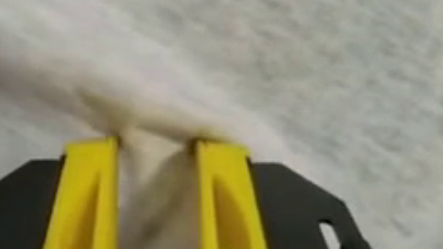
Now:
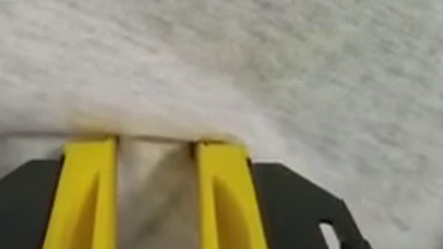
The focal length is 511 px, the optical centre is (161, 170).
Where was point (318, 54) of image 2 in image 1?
[322, 52]
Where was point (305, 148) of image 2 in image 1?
[308, 149]
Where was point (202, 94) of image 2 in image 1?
[209, 89]
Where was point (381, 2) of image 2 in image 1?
[381, 4]
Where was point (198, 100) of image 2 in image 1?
[205, 94]
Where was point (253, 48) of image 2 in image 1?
[260, 44]
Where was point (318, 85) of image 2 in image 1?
[321, 84]
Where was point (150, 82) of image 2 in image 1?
[159, 71]
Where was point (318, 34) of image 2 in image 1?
[322, 32]
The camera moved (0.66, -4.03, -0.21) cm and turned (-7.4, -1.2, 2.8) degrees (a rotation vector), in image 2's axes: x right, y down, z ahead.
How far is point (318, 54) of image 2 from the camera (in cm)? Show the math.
Same point in image 1: (322, 52)
Lens distortion: too large to triangulate
Depth ≈ 25.0 cm
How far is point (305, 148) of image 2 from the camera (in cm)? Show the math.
Same point in image 1: (308, 149)
Lens distortion: small
Corrected for the turn = (308, 149) rotated by (7.4, 1.2, -2.8) degrees = (319, 74)
Disparity in y = 74 - 148 = -74 px
Pixels from centre = 74 - 170 = -96 px
Depth = (focal length * move down - pixels from centre * move ahead) / disparity = (511 * (-4.03) - (-96) * (-0.21)) / (-74) = (-2059.33 - 20.16) / (-74) = -2079.49 / (-74) = 28.1 cm
